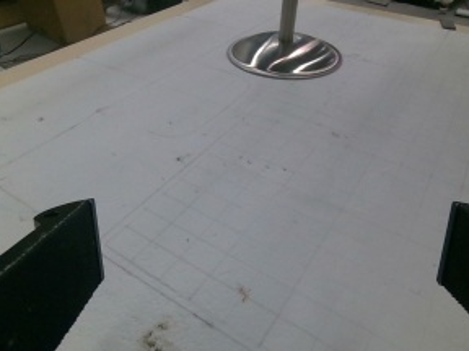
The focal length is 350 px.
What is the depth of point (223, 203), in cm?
26.2
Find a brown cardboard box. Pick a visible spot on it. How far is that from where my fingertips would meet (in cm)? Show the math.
Where the fingertips would meet: at (264, 218), depth ≈ 11.4 cm
Brown cardboard box: at (67, 20), depth ≈ 194.7 cm
Ahead = object depth - fingertip depth = 194.7 - 11.4 = 183.3 cm
Right of the fingertips ≈ -93.7 cm
Down from the fingertips ≈ -98.0 cm
Total distance = √(ahead² + right² + down²) = √(183.3² + (-93.7)² + (-98.0)²) = 228.0 cm
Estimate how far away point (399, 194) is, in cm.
27.3
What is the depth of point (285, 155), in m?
0.31
